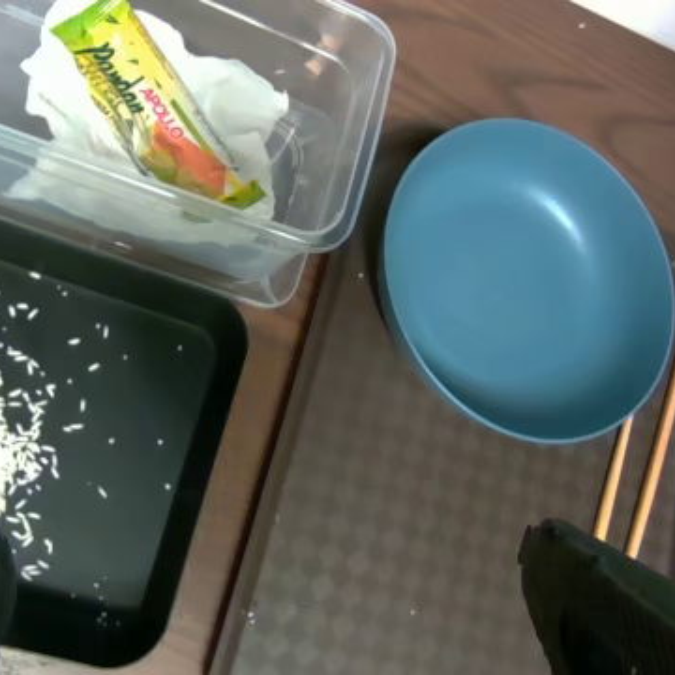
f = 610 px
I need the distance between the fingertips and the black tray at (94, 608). ~10.1 in.
